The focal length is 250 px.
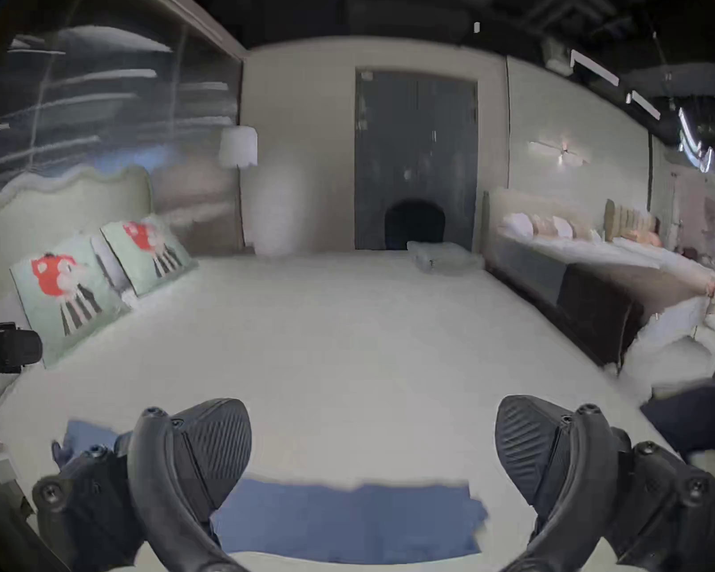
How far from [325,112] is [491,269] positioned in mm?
2619

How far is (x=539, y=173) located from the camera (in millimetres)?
2445

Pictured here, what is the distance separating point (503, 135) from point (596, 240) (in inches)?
69.31

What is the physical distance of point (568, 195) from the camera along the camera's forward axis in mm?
2490

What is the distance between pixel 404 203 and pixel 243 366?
180.8cm

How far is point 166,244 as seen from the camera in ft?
3.309

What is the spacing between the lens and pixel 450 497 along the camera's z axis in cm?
22.5

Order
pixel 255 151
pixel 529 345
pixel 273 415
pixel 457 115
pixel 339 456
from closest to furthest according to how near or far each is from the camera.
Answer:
pixel 339 456 → pixel 273 415 → pixel 529 345 → pixel 255 151 → pixel 457 115

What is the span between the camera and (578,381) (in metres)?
0.365

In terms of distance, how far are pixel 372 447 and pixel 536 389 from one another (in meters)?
0.327

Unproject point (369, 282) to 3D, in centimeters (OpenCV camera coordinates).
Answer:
(4.5, -1.1, 92.2)

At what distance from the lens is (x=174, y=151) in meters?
1.488

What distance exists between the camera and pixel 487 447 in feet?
0.946

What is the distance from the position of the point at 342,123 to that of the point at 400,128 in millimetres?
647

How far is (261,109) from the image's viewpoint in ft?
7.691

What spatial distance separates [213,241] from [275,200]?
88.3 cm

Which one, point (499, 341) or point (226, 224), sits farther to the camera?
point (226, 224)

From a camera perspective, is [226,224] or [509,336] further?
[226,224]

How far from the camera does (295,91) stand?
226.8cm

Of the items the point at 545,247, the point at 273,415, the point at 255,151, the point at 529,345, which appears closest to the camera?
the point at 273,415

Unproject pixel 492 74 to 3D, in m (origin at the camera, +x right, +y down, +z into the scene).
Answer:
(1.589, -2.595, 2.038)

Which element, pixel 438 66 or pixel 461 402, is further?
pixel 438 66

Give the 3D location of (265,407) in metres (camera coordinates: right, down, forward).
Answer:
(-0.159, 0.206, 0.383)
